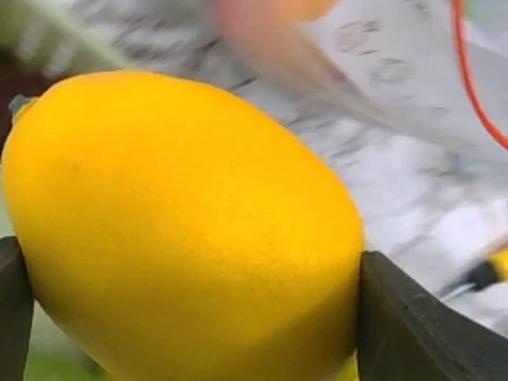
Operator: The small yellow fruit at column 188, row 235 is how far from the camera? No need to be exact.
Robot: 12 cm
Operator: How much is the width of the small yellow fruit at column 188, row 235? No need to be exact.
Robot: 8 cm
